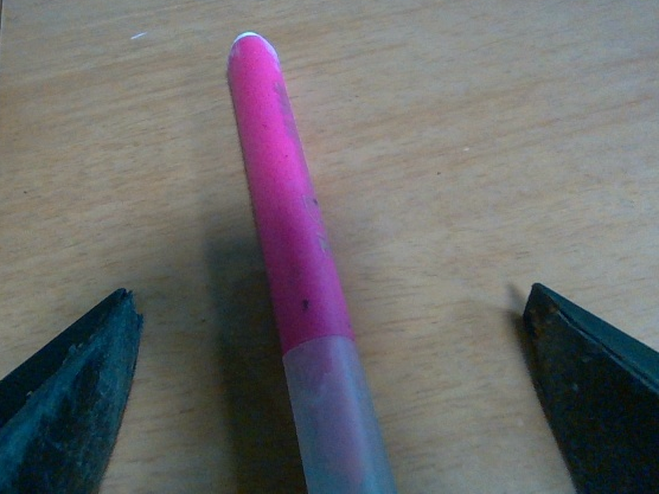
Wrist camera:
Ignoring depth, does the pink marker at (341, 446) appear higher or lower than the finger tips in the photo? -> lower
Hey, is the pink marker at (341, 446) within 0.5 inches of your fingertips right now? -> no
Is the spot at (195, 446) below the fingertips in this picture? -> yes
